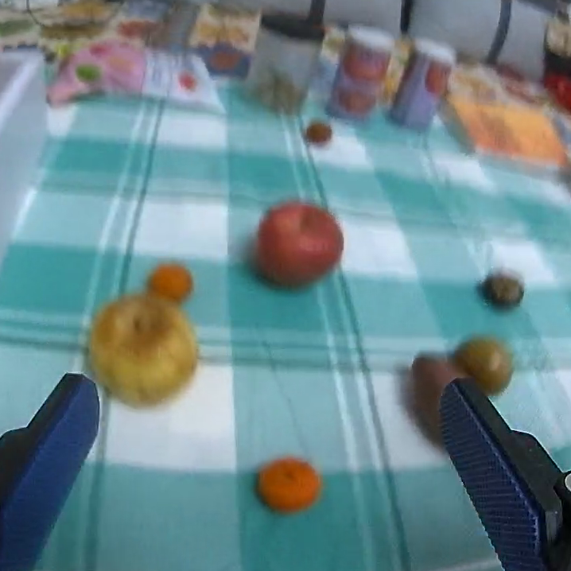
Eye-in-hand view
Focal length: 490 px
- Is the small dark fruit near (502, 289)'s pixel column index in the image higher than the small orange near (170, 280)'s?
1) yes
2) no
- 1)
- Suppose the image were accidentally flipped horizontally. Would the tiny reddish fruit near (319, 131) then show up to the left or right of the small dark fruit near (502, 289)?
1) right
2) left
- 1)
- Interpolating halfway from the yellow apple near (145, 349) toward the red apple near (300, 243), is the new point to the left or right of where you started?
1) left
2) right
- 2)
- Which would survive longer if the image were gradually cropped from the left: the yellow apple near (145, 349) or the red apple near (300, 243)?
1) the red apple
2) the yellow apple
- 1)
- Which side of the small orange near (170, 280) needs a block so the tiny reddish fruit near (319, 131) can't slide sideways into it, right or left, from the camera's view?
1) left
2) right
- 2)
